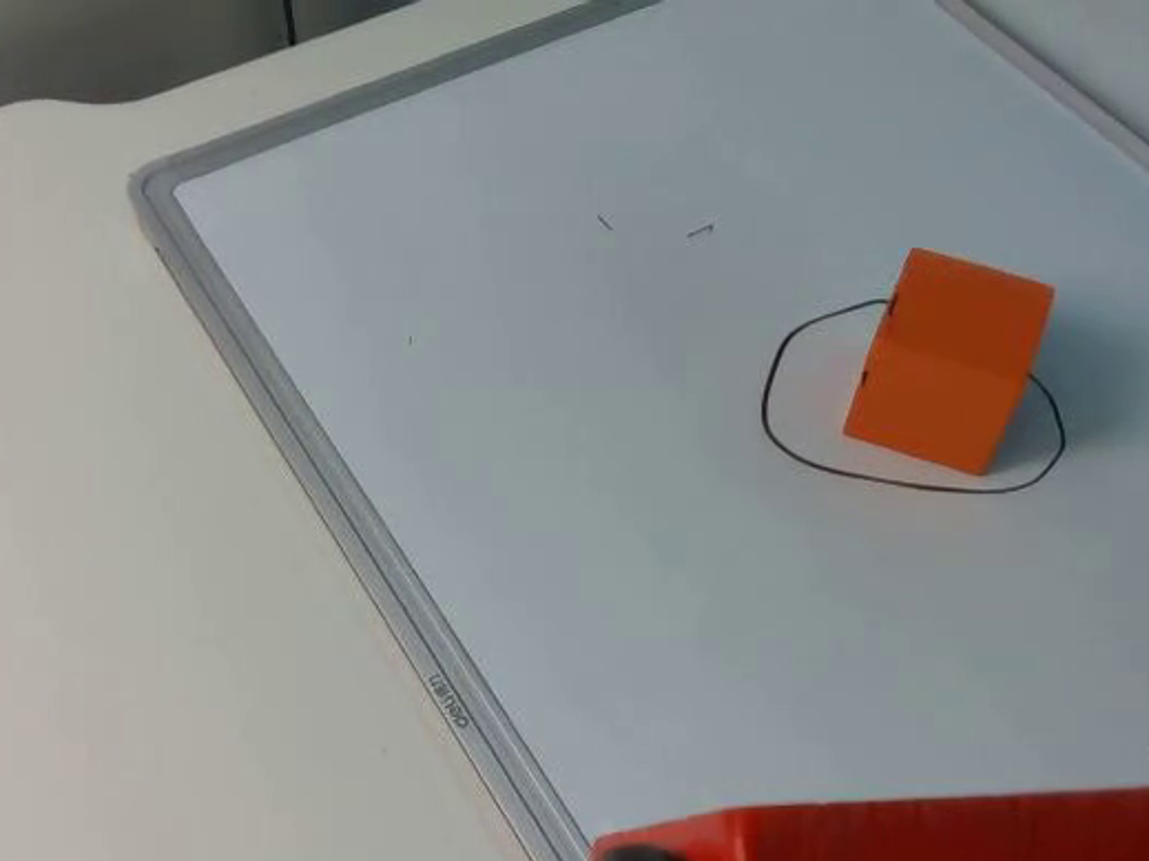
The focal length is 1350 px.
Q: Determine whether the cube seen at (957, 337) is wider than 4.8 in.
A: No
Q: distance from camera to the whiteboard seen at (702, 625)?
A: Maybe 18.0 in.
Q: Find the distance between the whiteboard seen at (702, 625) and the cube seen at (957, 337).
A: The distance is about 5.0 in.
